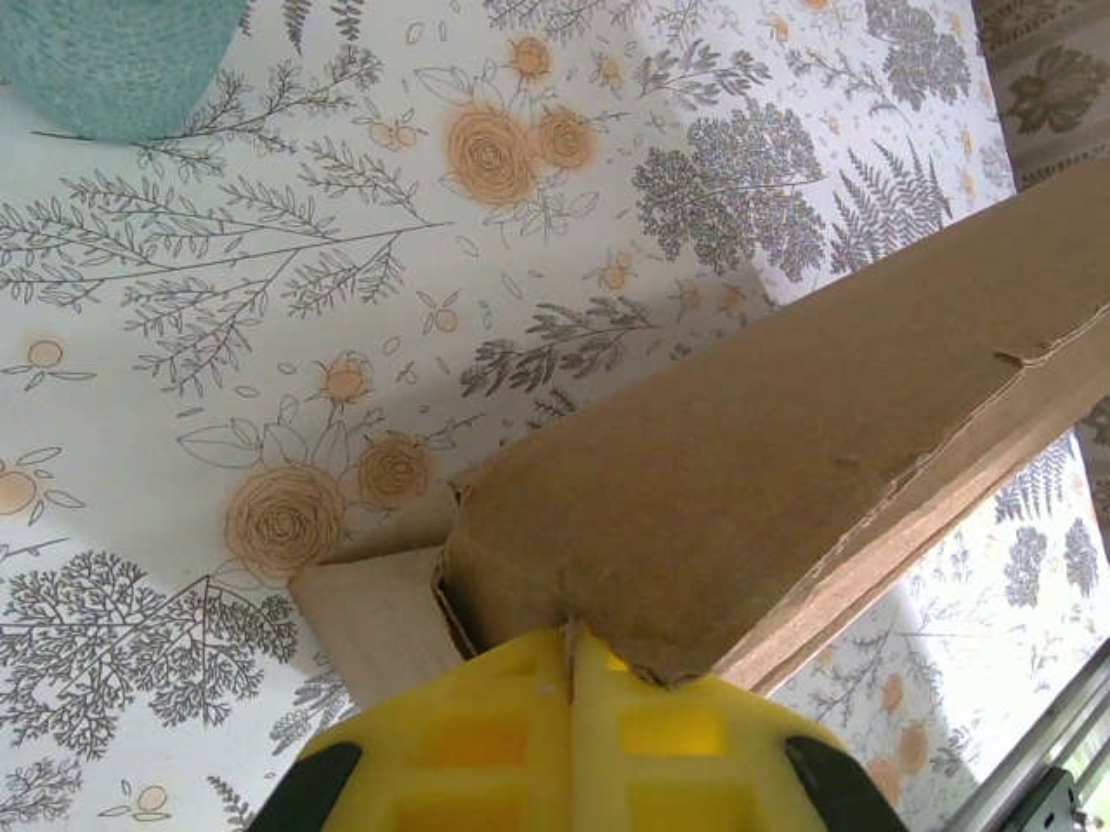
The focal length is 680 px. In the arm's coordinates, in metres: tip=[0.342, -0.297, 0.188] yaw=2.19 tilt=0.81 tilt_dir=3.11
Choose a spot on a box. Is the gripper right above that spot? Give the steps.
Box: pixel (763, 470)
Spot straight below the gripper: (351, 596)
Gap right in the image ~ 0.029 m
Gap up in the image ~ 0.027 m
Image right, in the arm's axes = (cos(yaw), sin(yaw)) = (cos(2.19), sin(2.19)) = (-0.580, 0.814)
Image up, in the arm's axes = (-sin(yaw), cos(yaw)) = (-0.814, -0.580)
Move = gap right * image right + gap up * image up = 0.029 * (-0.580, 0.814) + 0.027 * (-0.814, -0.580) = (-0.039, 0.008) m
Goal = tip + move = (0.342, -0.297) + (-0.039, 0.008) = (0.303, -0.289) m
Distance to move = sqrt((-0.039)**2 + 0.008**2) = 0.040 m
Lined up (within 0.02 m)? 0.040 >= 0.02, so no
